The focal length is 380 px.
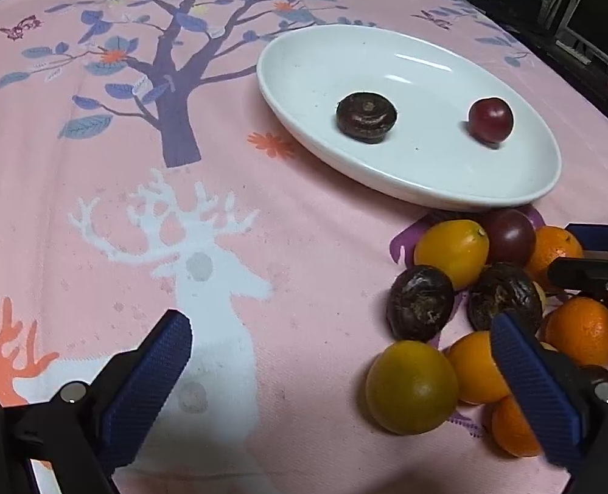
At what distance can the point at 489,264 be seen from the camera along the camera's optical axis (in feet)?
0.623

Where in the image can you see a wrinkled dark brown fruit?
(366, 117)

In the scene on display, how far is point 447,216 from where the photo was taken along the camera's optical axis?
223 millimetres

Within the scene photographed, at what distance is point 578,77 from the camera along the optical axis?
0.810 metres

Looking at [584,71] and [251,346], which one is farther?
[584,71]

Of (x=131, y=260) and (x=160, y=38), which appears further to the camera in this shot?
(x=160, y=38)

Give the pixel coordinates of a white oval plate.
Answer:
(405, 170)

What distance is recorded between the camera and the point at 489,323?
0.169 metres

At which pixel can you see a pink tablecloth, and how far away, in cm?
(102,188), 20.0 cm

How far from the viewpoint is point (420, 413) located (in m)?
0.127

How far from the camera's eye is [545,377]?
73 millimetres

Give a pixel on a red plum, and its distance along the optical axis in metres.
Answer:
[490,120], 0.264 metres

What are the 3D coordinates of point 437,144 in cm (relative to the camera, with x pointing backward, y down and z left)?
(-26.9, -7.9, -10.3)

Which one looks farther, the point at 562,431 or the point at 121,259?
the point at 121,259

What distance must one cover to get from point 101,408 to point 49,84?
30.9 centimetres

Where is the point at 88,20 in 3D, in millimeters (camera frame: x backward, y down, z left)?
(-326, -253, 262)

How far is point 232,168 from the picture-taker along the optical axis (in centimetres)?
22.5

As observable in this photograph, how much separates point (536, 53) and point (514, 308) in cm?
122.1

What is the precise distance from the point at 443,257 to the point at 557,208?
0.162m

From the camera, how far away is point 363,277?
0.640 ft

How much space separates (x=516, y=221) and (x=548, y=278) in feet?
0.132
